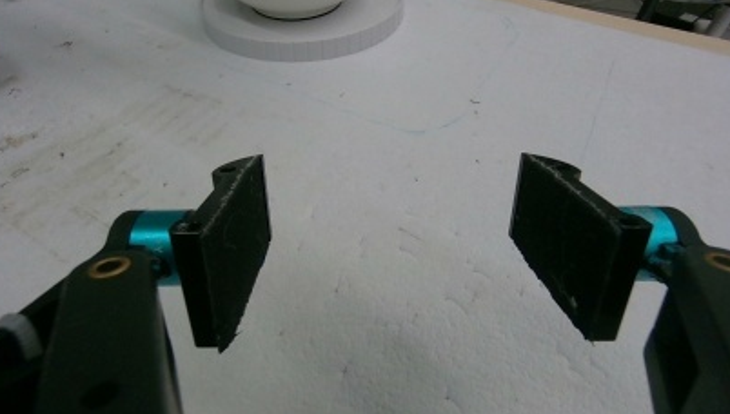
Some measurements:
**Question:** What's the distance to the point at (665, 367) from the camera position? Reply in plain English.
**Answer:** 3 inches from the camera.

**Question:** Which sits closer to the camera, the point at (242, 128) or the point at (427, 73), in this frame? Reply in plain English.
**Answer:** Closer: the point at (242, 128)

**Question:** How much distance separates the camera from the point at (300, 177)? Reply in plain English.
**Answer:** I'd estimate 8 inches.

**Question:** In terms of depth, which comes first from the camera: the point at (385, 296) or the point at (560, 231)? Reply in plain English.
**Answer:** The closer one is the point at (560, 231).

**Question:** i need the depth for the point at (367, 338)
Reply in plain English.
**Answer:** That's 6 inches.

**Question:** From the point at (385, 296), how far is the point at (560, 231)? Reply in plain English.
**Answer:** Close to 3 inches.

